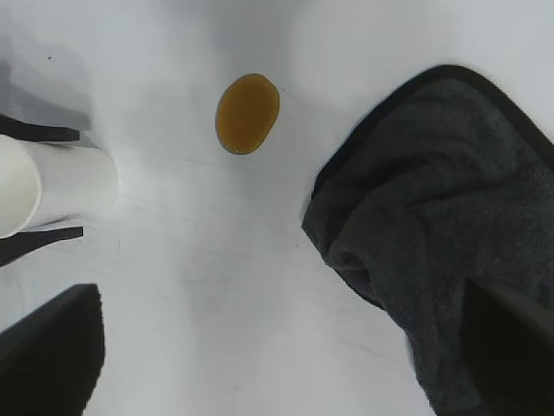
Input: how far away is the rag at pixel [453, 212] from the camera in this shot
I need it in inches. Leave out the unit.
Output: 11
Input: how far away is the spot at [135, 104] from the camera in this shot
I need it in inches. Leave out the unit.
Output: 14
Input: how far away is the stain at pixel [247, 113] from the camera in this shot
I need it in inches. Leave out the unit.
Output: 13
